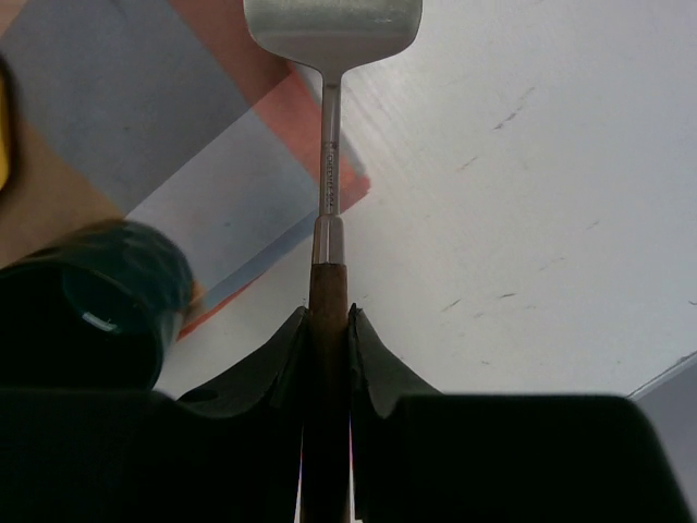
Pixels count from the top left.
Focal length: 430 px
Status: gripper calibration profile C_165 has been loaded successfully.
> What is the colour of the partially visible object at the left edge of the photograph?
The partially visible object at the left edge is yellow.
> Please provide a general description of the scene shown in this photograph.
A utensil with a flat metal head is positioned between the two jaws of a gripper, above a pale, scuffed surface. To the left lie a flat, multicoloured patterned material and a dark, rounded container, with part of another object visible at the left edge.
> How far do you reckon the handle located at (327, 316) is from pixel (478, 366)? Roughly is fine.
26 centimeters.
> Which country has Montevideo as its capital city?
Uruguay
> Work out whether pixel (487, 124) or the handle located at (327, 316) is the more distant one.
Pixel (487, 124).
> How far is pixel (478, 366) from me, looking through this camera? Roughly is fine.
35 centimeters.
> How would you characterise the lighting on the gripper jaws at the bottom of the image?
The gripper jaws are very dark, with little surface detail visible.
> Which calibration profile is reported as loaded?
The loaded calibration profile is C_165.
